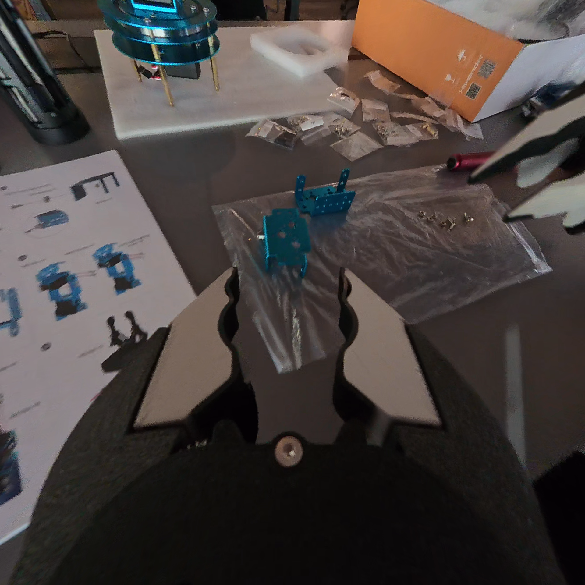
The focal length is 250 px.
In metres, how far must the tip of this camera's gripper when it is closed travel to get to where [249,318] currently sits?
0.063

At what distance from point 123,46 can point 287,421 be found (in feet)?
1.350

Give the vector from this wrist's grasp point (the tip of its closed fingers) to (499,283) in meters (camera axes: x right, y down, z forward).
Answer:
(0.196, 0.006, 0.080)

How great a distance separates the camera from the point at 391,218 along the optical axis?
260mm

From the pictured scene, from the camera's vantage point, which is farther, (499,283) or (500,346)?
(499,283)

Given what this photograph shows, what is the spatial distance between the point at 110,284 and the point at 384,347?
0.210 metres

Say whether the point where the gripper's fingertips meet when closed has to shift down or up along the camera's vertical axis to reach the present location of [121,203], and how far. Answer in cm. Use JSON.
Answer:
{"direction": "up", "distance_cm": 7.1}

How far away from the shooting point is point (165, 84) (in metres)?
0.289

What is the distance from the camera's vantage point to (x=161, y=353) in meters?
0.079

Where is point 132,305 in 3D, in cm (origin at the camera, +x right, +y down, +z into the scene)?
(-12.3, 1.0, 18.8)

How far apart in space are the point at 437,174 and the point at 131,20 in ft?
1.200

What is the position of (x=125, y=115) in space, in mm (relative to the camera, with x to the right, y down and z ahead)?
(-197, -210, 290)

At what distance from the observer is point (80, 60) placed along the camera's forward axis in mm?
345

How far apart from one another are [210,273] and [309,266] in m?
0.086

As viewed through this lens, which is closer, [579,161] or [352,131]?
[579,161]

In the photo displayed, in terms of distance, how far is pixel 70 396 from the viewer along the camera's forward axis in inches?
6.14

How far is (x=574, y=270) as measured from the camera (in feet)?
0.821

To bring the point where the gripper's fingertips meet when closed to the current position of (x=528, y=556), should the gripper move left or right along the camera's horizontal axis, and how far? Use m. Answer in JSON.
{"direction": "right", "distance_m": 0.040}

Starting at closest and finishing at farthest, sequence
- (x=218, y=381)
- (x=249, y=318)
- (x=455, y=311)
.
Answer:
1. (x=218, y=381)
2. (x=249, y=318)
3. (x=455, y=311)

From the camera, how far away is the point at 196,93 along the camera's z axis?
0.327 meters

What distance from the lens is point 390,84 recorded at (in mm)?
395

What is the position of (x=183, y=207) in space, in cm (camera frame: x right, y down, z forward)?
(-10.6, -8.2, 23.9)

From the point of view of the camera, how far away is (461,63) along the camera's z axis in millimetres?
343

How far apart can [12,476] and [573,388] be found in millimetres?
379

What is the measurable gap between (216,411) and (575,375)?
28.3 cm

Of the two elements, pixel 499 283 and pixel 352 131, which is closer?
pixel 499 283

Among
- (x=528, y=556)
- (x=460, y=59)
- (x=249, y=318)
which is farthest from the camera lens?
(x=460, y=59)
